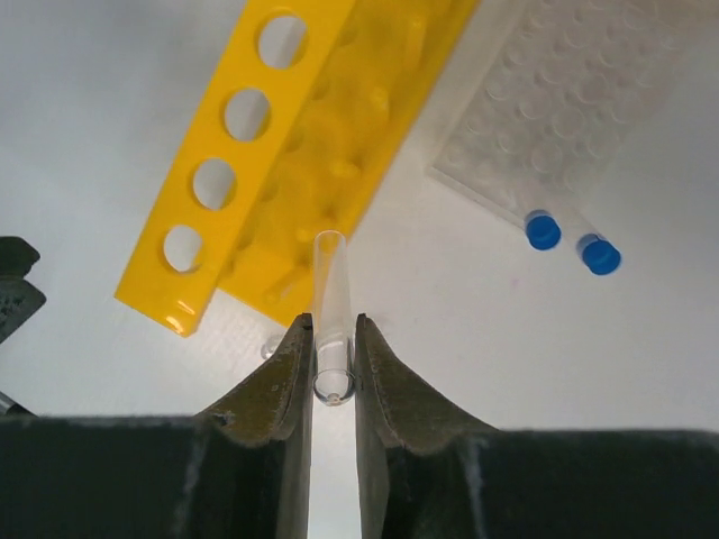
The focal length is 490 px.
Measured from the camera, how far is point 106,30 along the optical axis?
0.281 meters

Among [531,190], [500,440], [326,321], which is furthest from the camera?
[531,190]

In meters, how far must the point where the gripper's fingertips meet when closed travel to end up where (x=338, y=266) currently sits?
0.029

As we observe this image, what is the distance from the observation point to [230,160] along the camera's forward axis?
0.646 ft

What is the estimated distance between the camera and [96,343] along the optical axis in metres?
0.312

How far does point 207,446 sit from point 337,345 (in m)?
0.106

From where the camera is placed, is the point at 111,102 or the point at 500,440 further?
the point at 111,102

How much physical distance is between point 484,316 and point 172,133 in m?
0.216

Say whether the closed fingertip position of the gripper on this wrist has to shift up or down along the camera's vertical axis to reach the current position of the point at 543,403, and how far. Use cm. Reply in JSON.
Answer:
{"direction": "down", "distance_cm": 6.3}

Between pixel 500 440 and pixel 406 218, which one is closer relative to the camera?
pixel 500 440

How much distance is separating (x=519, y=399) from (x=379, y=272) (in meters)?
0.114

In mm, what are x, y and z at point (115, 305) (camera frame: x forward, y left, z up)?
(307, 158, -24)

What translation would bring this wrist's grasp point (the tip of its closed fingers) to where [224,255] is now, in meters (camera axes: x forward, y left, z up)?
(0.054, 0.050, 0.023)

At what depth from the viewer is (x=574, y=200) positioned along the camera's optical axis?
0.272m

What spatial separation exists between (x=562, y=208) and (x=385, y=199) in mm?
98

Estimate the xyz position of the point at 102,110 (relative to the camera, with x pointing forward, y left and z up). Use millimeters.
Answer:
(288, 157, 97)

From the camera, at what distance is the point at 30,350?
317 millimetres

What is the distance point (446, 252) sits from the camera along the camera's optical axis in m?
0.284

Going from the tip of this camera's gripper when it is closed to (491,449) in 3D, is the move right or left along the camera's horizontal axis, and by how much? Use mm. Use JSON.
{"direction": "right", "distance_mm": 16}

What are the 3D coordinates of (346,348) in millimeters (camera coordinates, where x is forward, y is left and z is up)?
(141, 4, -23)

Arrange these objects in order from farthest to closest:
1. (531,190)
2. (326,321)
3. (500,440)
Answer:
(531,190) > (326,321) > (500,440)

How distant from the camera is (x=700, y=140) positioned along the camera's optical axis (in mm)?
262

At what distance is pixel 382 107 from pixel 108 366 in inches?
9.46

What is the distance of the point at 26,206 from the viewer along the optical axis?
11.86 inches

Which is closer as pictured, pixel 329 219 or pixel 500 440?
pixel 500 440

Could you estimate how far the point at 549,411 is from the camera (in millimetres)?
294

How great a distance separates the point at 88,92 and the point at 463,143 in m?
0.227
